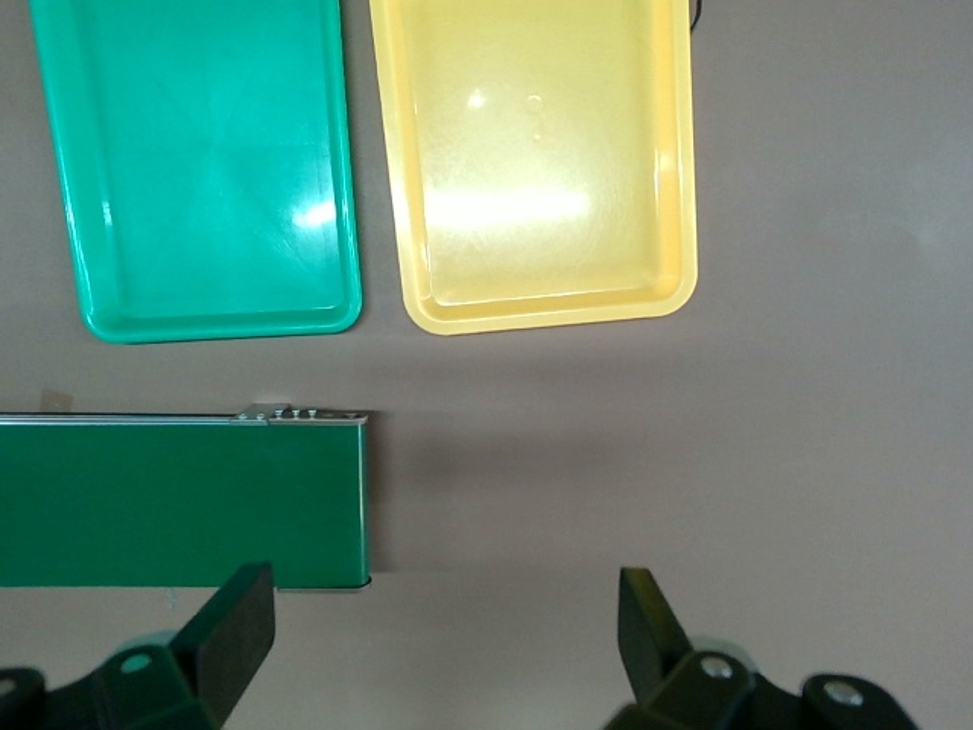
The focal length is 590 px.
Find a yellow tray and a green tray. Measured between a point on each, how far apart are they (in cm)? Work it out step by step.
Yellow tray: at (538, 114), depth: about 52.6 cm
Green tray: at (198, 110), depth: about 52.0 cm
Difference in the image plane: about 30.4 cm
Depth difference = 52.6 - 52.0 = 0.6 cm
Total distance = sqrt(difference in the image plane^2 + depth difference^2) = sqrt(30.4^2 + 0.6^2) = 30.4 cm
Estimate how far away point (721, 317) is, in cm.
55.9
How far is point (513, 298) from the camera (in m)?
0.553
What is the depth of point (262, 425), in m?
0.499
